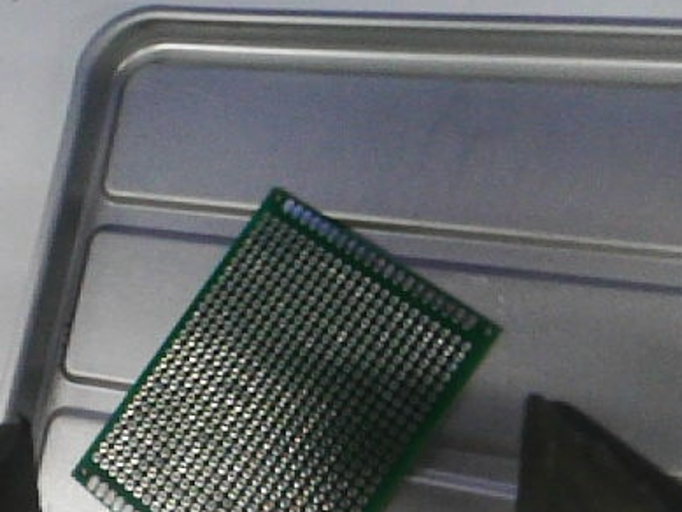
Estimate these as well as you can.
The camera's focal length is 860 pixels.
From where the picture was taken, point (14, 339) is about 20.6 centimeters away.
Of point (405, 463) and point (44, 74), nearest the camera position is point (405, 463).
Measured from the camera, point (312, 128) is 20.8 centimeters away.
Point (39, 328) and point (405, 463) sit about 9.3 centimeters from each other.
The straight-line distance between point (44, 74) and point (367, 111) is 8.9 centimeters.
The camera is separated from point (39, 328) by 20.5 centimeters.
